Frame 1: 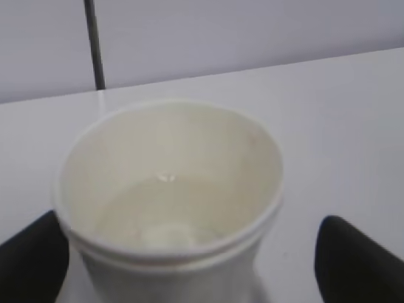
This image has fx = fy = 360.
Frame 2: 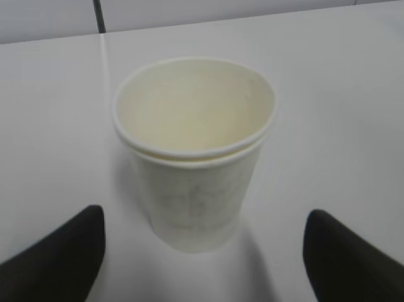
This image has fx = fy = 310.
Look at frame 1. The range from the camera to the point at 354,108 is 12.0 in.
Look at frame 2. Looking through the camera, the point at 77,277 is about 3.8 in away.
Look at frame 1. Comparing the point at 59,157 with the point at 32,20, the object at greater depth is the point at 32,20.
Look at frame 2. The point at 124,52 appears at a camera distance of 13.3 in.
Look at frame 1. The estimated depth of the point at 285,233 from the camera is 7.6 in.
